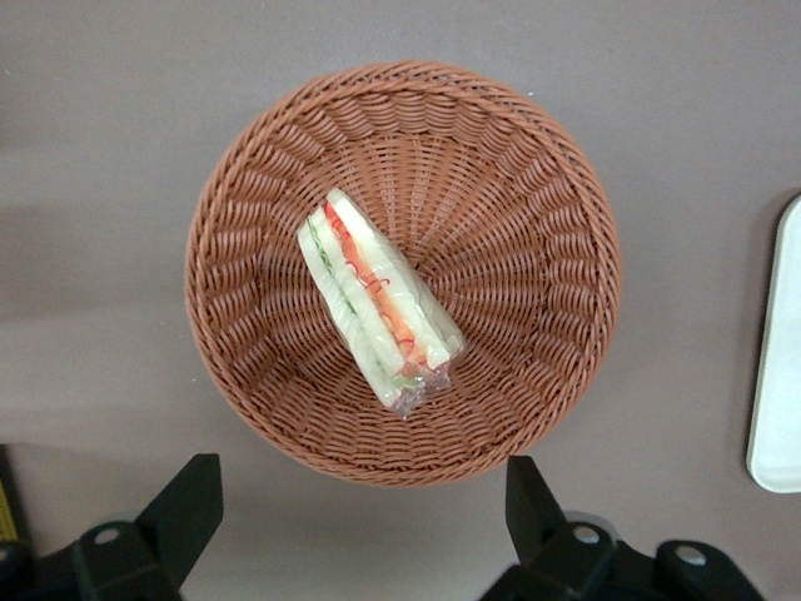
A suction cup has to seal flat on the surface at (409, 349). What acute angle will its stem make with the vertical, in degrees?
36
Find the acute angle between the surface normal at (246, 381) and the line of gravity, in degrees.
64
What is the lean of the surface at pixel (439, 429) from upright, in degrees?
34
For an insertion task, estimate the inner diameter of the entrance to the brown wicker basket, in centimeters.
27.2
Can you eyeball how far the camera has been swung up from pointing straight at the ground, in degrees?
15
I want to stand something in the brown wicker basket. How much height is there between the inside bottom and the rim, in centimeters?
4.5
